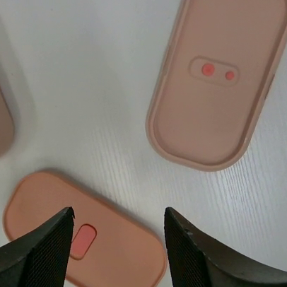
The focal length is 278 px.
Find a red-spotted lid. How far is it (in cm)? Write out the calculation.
Pixel: (219, 106)
Edges: (163, 59), (268, 91)
Apparent size = √((268 − 163)² + (91 − 59)²) = 110 px
Physical size ≈ 10.4 cm
Depth = focal length × physical size / apparent size = 278 × 10.4 / 110 = 26.3 cm
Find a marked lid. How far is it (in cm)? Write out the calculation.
Pixel: (117, 250)
Edges: (14, 191), (156, 286)
Apparent size = √((156 − 14)² + (286 − 191)²) = 171 px
Physical size ≈ 19.0 cm
Depth = focal length × physical size / apparent size = 278 × 19.0 / 171 = 30.9 cm
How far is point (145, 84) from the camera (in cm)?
27.8
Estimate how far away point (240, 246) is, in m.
0.292
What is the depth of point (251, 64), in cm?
25.8
